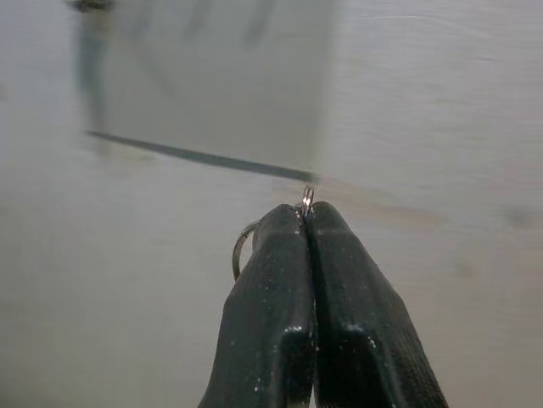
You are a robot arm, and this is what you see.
- Can you tell me whether pixel column 453, row 303 or pixel column 66, row 61 is closer to the camera?
- Pixel column 453, row 303.
- How much more distant than pixel column 280, row 284 is pixel column 260, row 52?
- 22.9cm.
- So how far away from us is pixel column 447, row 235 in this picture?
- 29.1cm.
